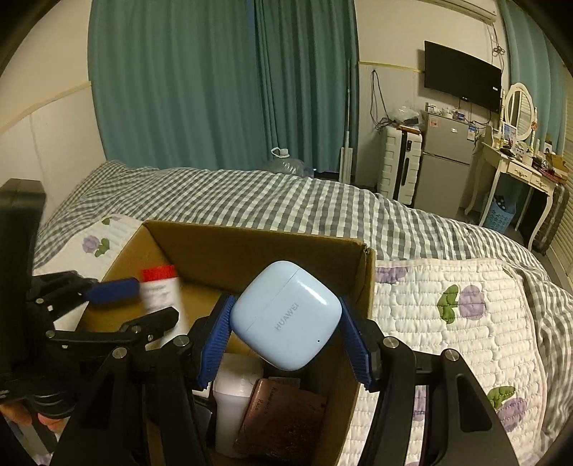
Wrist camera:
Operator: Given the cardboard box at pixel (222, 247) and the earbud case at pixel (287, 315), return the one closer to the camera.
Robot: The earbud case is closest.
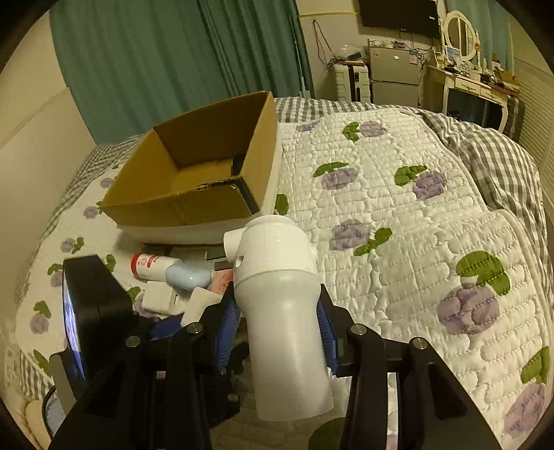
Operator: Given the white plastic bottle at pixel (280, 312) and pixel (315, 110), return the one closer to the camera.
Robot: The white plastic bottle at pixel (280, 312) is closest.
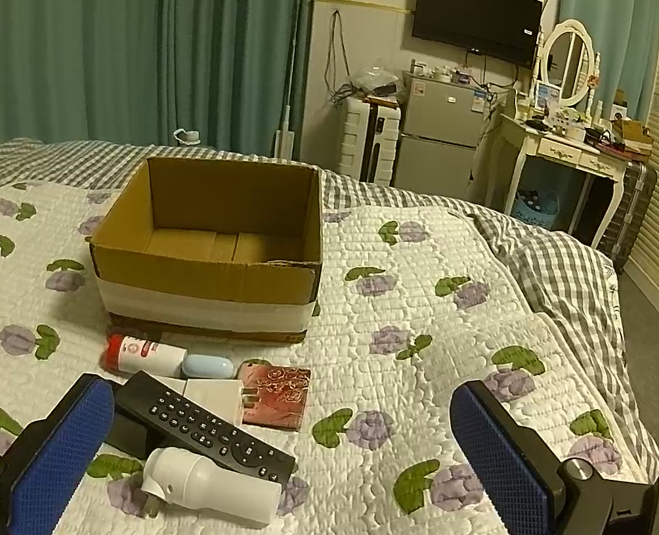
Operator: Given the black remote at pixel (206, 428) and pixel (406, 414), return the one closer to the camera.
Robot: The black remote at pixel (206, 428) is closest.
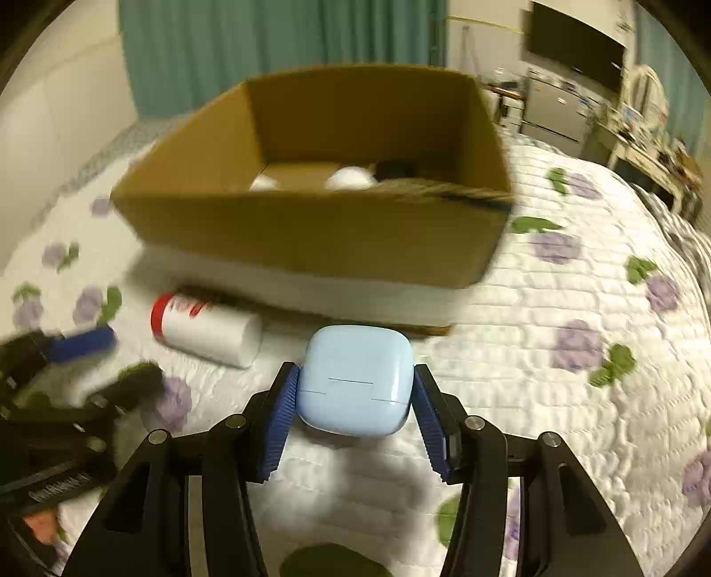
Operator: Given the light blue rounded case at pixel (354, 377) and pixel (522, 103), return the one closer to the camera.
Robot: The light blue rounded case at pixel (354, 377) is closest.
